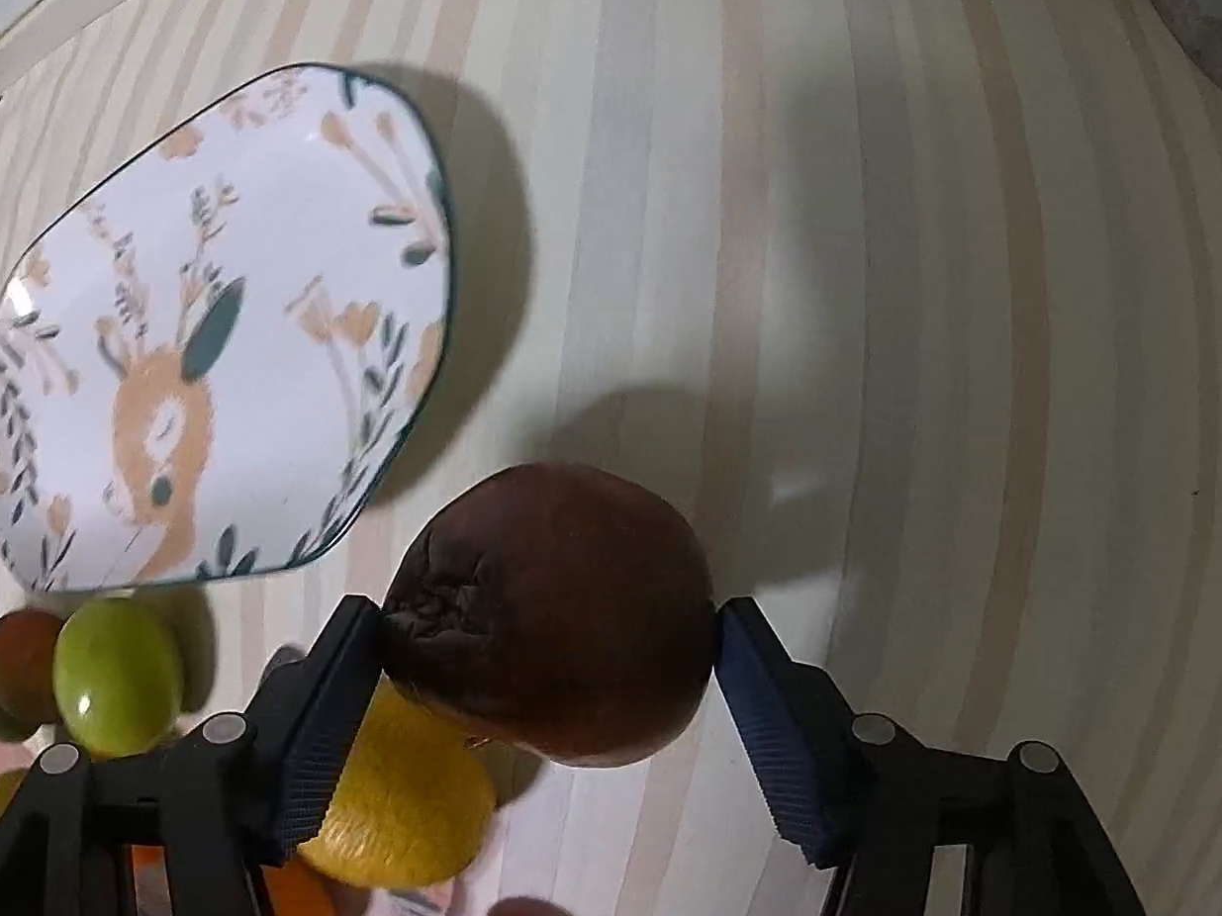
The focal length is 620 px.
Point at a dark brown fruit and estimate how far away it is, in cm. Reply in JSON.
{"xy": [552, 613], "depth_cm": 9.4}
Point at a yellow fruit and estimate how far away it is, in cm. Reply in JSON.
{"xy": [415, 800], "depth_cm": 12.3}
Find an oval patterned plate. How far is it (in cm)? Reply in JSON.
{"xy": [212, 354], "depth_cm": 18.4}
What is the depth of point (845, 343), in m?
0.141
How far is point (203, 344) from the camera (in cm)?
18.6
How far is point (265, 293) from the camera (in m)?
0.178
